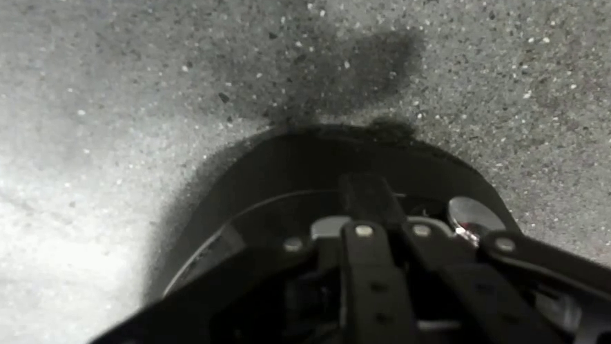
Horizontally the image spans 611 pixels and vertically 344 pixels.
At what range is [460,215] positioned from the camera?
178 mm

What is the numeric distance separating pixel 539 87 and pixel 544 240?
0.117 m

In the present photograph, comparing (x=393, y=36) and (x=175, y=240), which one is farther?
(x=175, y=240)

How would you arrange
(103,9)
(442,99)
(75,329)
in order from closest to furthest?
(103,9)
(442,99)
(75,329)

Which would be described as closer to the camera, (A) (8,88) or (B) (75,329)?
(A) (8,88)

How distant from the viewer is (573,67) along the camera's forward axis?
0.710 feet

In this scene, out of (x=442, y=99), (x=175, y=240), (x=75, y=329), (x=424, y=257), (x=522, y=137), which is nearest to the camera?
(x=424, y=257)

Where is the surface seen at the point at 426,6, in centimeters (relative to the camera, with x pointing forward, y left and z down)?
(18.7, -4.4, -6.1)

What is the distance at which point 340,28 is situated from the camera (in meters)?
0.189

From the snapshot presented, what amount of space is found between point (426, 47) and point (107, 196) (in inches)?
6.25

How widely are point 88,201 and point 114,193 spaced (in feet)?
0.048

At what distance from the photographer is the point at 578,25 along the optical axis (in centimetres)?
20.2

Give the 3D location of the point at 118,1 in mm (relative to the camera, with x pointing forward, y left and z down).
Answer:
(170, 65, -60)

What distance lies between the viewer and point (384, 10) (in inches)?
7.32

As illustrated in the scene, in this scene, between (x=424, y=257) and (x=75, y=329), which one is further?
(x=75, y=329)

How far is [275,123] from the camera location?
0.218m

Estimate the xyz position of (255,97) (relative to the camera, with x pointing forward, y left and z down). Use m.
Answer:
(0.207, 0.021, -0.031)

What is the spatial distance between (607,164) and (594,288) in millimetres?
179

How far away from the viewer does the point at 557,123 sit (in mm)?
238

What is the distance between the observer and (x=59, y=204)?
0.779ft

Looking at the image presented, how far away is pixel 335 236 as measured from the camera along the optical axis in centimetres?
13.9

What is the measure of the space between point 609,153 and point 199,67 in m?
0.200

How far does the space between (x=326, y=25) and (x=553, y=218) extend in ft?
0.595
